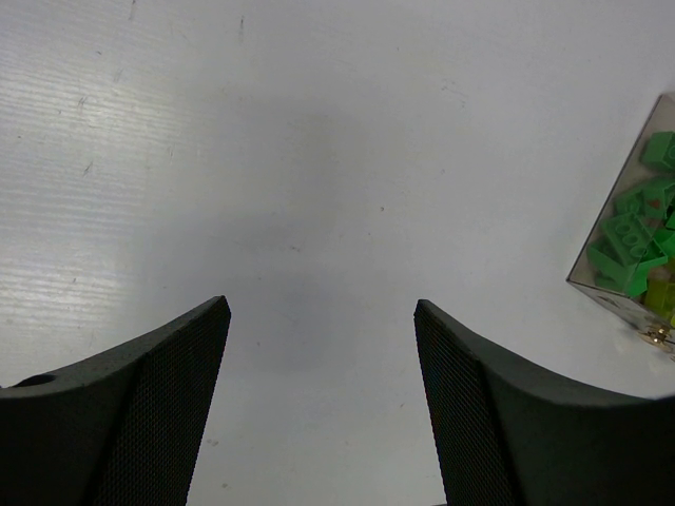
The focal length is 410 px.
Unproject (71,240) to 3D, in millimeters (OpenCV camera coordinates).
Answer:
(-164, -9, 254)

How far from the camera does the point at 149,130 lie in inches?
10.19

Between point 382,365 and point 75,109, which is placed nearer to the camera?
point 75,109

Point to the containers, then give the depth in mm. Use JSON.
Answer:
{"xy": [633, 253], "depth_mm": 373}

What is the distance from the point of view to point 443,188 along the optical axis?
0.34 m

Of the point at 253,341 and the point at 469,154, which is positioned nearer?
the point at 253,341

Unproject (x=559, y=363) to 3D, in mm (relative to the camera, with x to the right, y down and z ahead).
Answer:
(237, 114, 434)

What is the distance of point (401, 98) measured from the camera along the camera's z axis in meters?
0.32

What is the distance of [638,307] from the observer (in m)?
0.37

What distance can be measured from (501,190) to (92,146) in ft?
1.04

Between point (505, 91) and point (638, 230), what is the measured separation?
18.2 cm

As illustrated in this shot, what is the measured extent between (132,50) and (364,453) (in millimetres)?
354

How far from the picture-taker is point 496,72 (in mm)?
343

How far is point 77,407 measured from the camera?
0.07m

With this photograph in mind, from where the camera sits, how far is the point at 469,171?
0.35 m

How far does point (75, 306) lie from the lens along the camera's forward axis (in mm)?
261

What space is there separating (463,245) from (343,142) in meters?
0.14

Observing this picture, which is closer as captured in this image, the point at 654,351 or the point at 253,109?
the point at 253,109
